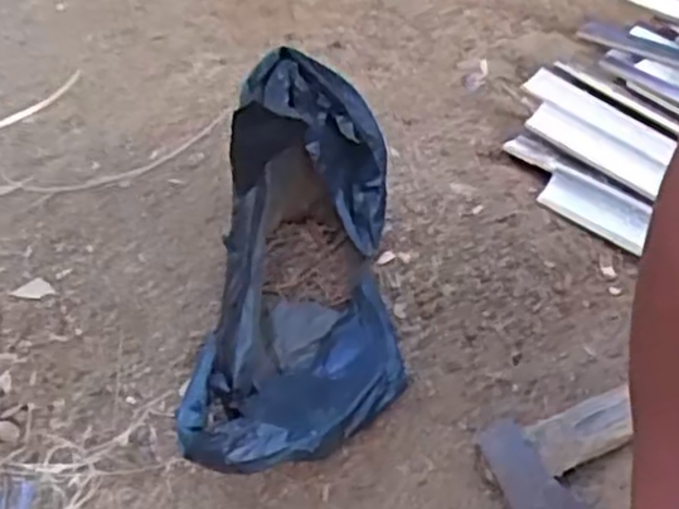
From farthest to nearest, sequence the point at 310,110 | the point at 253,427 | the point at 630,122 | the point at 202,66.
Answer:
the point at 202,66 → the point at 630,122 → the point at 310,110 → the point at 253,427

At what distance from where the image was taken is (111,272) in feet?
2.346

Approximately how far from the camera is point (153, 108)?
0.893m

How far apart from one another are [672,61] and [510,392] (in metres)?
0.405

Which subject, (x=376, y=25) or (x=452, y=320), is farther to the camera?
(x=376, y=25)

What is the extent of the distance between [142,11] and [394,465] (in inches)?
27.99

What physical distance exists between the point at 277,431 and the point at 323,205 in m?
0.256

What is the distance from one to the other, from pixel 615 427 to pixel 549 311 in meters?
0.122

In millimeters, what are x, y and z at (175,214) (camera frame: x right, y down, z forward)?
(-149, -36, 762)

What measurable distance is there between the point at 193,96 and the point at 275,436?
48.1 centimetres

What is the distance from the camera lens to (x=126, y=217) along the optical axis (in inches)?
30.22

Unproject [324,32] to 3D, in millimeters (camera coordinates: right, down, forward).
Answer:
(-18, -264, 992)

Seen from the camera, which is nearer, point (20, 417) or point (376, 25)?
point (20, 417)

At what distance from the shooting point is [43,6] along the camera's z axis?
3.488ft

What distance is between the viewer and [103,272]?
28.14 inches

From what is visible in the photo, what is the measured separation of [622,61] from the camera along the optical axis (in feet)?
2.739

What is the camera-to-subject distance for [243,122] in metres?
0.529

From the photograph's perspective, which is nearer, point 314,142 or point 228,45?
point 314,142

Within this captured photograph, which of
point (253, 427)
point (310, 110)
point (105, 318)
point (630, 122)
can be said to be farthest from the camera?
point (630, 122)

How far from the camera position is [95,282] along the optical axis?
707mm

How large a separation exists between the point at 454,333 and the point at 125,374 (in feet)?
0.839

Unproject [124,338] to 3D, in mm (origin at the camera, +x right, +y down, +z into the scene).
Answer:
(-172, 67, 668)

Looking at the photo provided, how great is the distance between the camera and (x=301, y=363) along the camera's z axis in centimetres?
62.7
